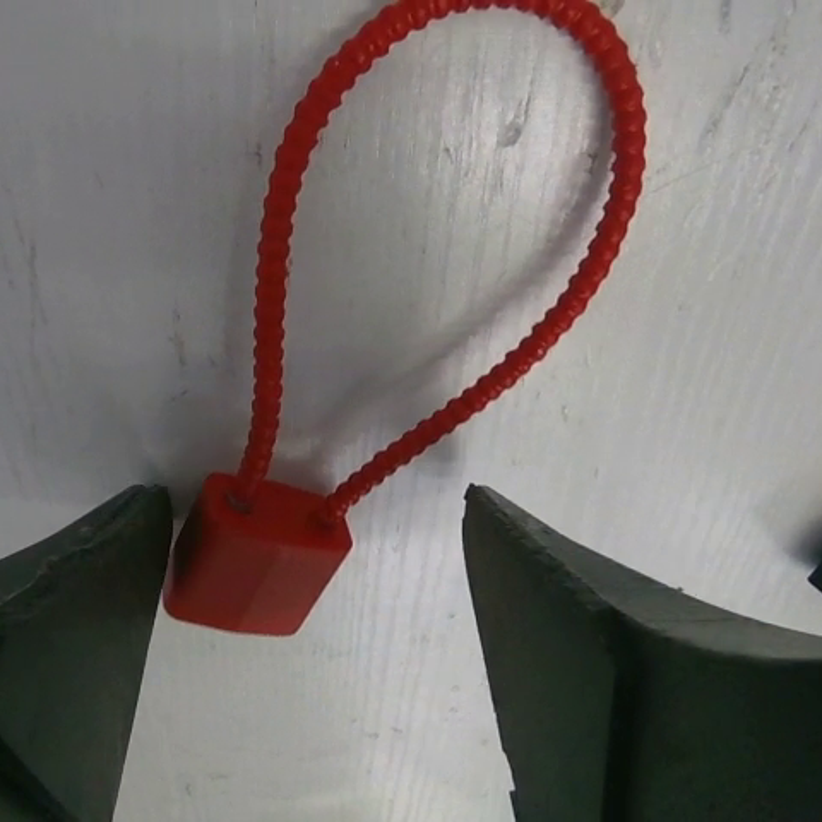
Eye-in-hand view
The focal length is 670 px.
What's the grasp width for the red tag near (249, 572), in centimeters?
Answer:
3.4 cm.
